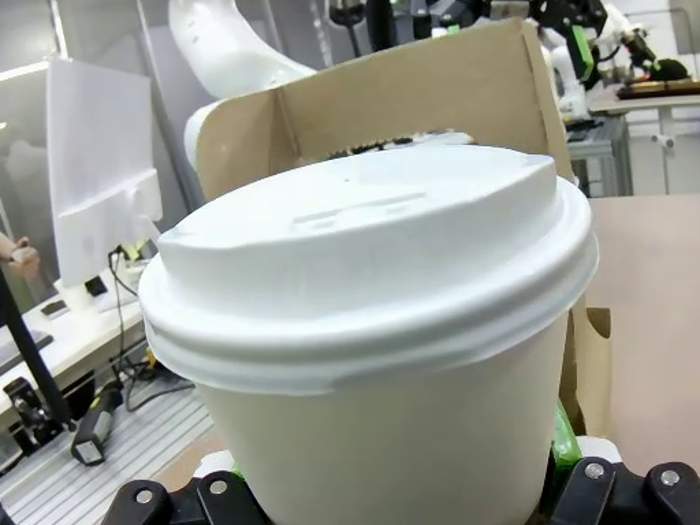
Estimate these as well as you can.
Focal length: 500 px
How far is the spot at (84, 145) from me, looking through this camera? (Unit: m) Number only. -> 0.780
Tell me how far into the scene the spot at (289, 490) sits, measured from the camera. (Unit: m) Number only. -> 0.080
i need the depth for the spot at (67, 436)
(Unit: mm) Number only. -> 711
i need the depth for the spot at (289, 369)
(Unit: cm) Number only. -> 6.3
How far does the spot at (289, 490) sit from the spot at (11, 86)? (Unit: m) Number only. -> 3.015
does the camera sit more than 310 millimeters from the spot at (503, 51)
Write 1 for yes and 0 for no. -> 0
